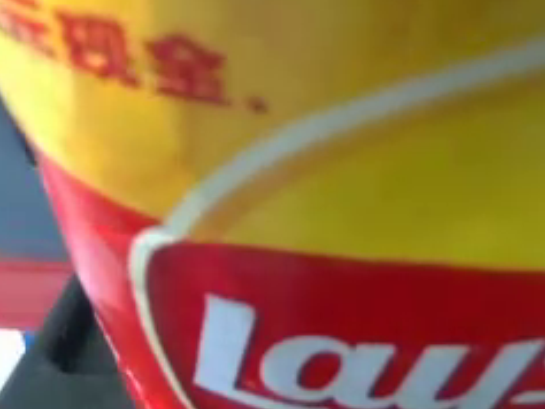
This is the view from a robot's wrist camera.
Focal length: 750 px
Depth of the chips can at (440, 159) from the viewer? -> 4.2 cm
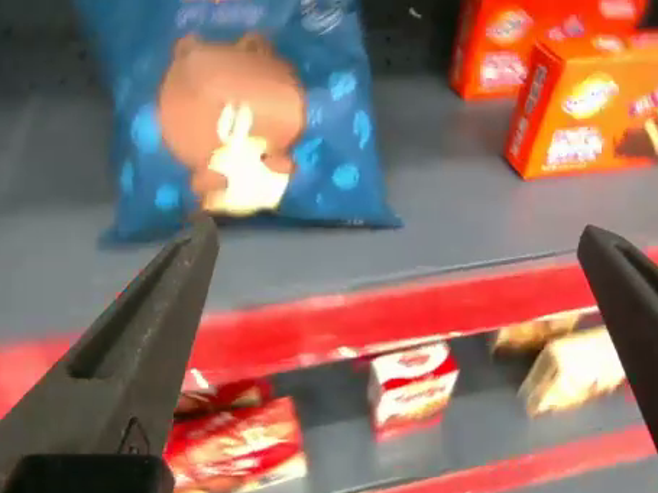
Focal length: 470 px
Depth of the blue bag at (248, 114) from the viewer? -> 30.7 cm
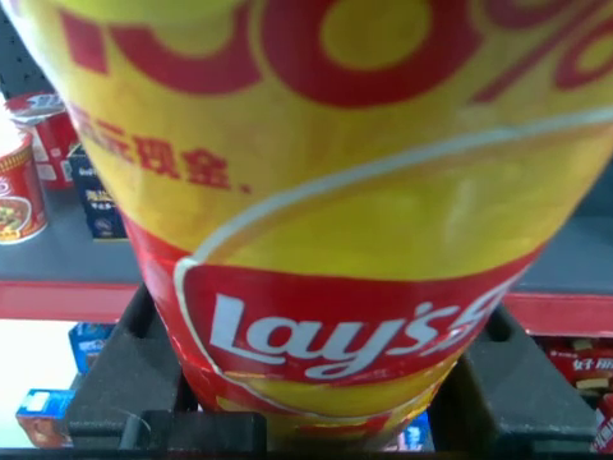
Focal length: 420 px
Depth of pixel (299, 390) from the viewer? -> 6.7 cm
